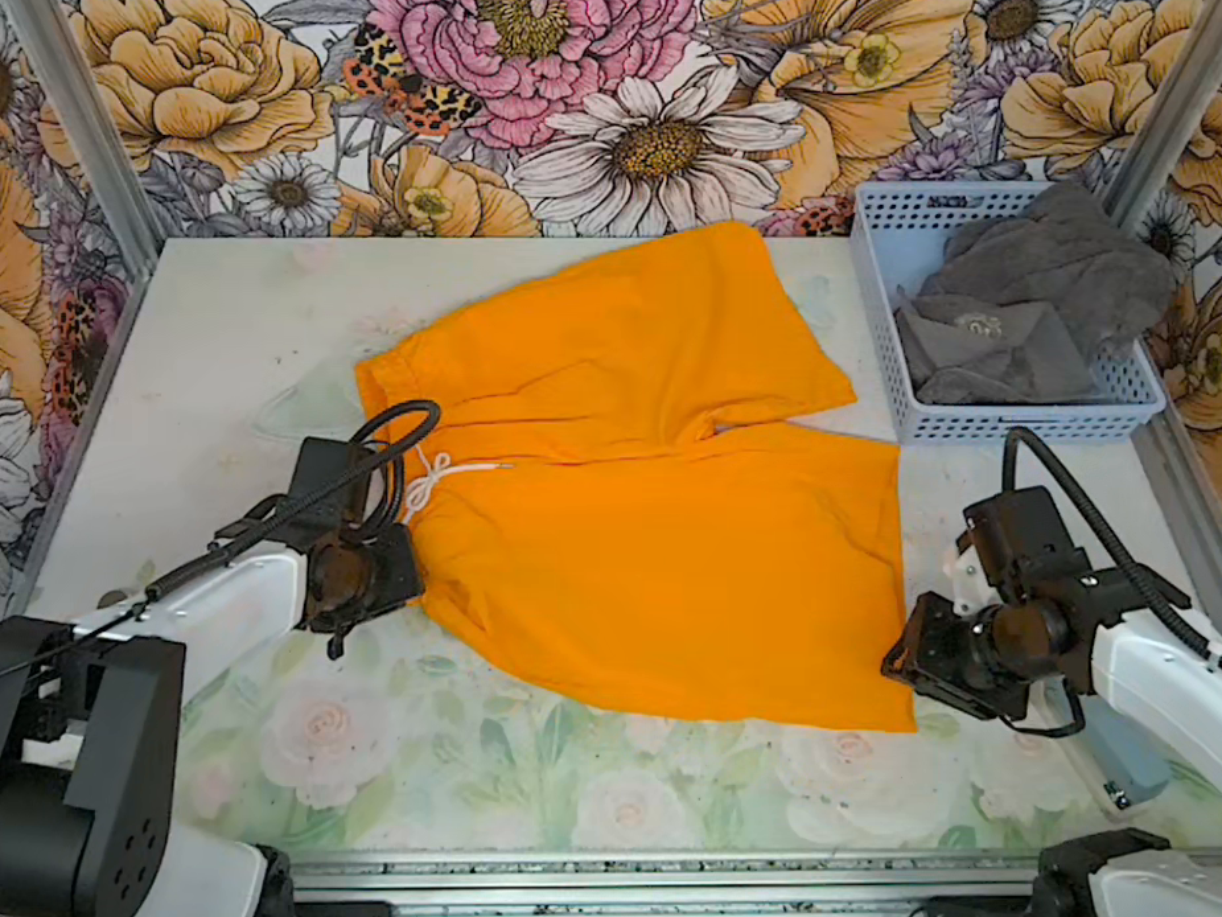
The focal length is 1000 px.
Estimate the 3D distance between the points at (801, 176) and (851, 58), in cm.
16.6
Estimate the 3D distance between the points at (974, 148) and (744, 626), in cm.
63.2
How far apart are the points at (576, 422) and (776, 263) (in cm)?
35.1
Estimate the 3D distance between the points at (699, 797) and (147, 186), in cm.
92.2
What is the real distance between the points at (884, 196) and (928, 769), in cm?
64.2
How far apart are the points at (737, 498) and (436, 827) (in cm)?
40.4
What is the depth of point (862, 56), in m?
1.075
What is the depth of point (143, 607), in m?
0.531
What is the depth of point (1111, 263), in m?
1.073
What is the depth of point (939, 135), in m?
1.162
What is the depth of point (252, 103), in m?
1.117
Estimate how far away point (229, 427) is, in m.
1.066
